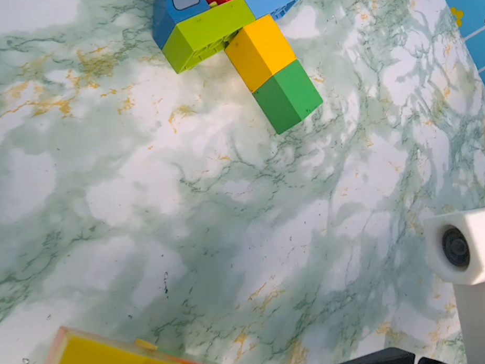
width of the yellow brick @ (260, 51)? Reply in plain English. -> The physical width of the yellow brick @ (260, 51) comes out to 4.3 centimeters.
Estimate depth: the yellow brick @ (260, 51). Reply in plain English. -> From where the picture was taken, the yellow brick @ (260, 51) is about 25.9 centimeters away.
